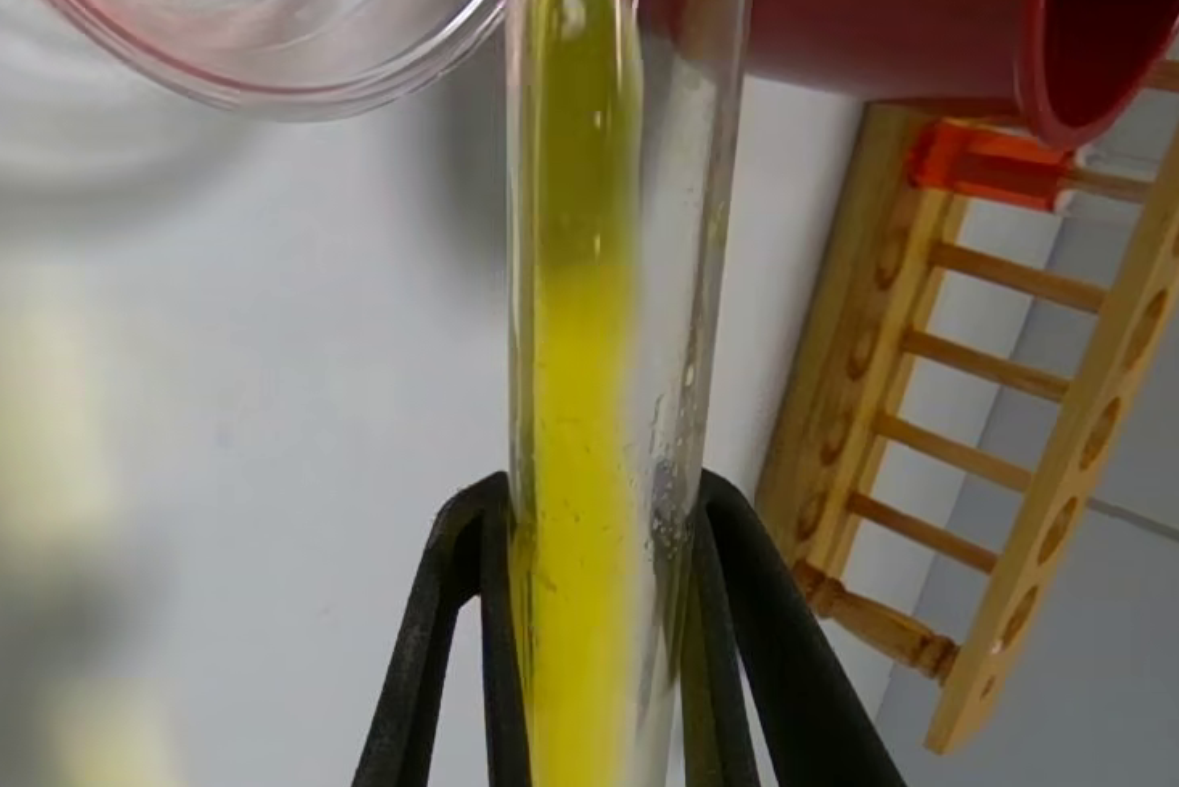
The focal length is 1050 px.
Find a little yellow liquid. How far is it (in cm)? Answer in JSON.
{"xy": [579, 565], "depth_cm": 12.2}
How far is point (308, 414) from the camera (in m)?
0.20
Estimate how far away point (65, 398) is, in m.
0.16
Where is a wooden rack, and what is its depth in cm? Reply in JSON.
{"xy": [893, 251], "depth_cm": 31.7}
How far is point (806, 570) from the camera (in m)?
0.36
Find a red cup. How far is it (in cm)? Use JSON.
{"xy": [1007, 39], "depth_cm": 14.1}
